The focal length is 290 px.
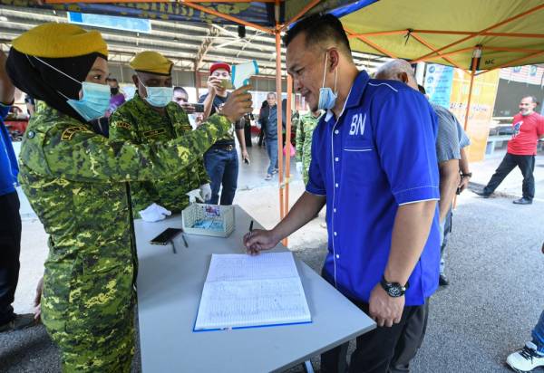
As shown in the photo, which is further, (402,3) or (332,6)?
(402,3)

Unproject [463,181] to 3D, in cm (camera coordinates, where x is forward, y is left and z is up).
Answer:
(255, -169, 4)

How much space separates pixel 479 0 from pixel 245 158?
2865mm

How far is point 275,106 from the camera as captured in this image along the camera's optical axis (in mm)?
5996

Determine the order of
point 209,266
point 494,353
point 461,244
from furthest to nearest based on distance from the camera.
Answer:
point 461,244
point 494,353
point 209,266

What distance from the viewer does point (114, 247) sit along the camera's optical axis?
0.96 metres

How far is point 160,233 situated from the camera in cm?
141

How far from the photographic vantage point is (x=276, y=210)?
13.3 ft

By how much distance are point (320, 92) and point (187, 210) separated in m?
0.85

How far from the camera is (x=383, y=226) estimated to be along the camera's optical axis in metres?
0.90

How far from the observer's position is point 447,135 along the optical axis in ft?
5.10

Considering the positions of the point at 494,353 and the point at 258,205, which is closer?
the point at 494,353

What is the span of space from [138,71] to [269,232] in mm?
1331

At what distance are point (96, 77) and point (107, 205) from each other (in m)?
0.42

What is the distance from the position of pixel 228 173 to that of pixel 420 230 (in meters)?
2.57

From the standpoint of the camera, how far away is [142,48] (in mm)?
11352

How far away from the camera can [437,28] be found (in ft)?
10.2

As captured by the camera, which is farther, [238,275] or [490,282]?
[490,282]

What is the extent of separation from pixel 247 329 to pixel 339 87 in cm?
79

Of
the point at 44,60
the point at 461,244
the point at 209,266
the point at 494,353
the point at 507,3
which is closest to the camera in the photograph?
the point at 44,60

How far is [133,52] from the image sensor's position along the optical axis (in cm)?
1219

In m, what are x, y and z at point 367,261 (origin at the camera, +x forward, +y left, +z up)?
(0.94, -0.31, -0.24)

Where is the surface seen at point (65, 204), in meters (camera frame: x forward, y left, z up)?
(0.87, 0.62, -0.05)
